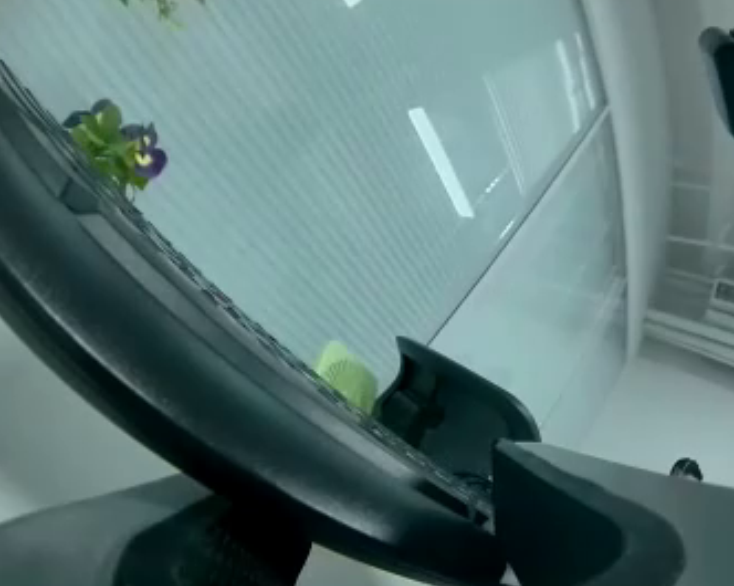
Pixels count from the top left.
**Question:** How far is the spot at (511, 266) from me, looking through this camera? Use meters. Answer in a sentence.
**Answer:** Looking through the camera, the spot at (511, 266) is about 0.917 meters away.

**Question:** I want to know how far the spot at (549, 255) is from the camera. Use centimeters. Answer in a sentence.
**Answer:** The z-distance from the camera to the spot at (549, 255) is 102.1 centimeters.

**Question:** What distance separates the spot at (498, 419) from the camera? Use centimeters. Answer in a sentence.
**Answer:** The spot at (498, 419) lies at roughly 36.9 centimeters from the camera.

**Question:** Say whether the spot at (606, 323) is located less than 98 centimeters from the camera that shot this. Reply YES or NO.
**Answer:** NO

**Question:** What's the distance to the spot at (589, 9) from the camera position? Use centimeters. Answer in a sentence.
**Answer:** The spot at (589, 9) lies at roughly 78.4 centimeters from the camera.

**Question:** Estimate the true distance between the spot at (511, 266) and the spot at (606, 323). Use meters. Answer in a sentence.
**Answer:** The distance separating the spot at (511, 266) and the spot at (606, 323) is roughly 1.074 meters.

